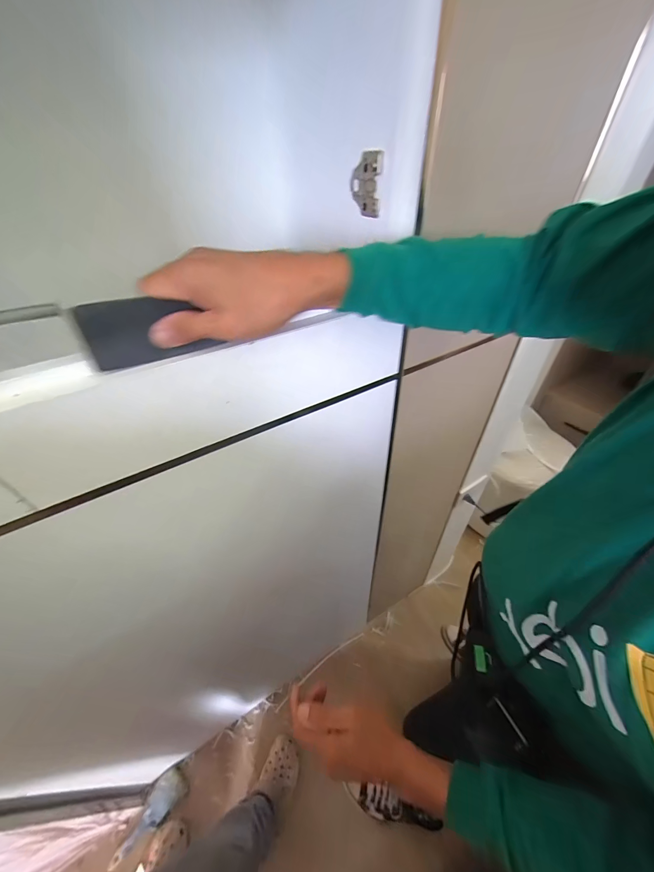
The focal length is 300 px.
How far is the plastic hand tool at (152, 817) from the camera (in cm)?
94.5
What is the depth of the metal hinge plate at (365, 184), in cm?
32.8
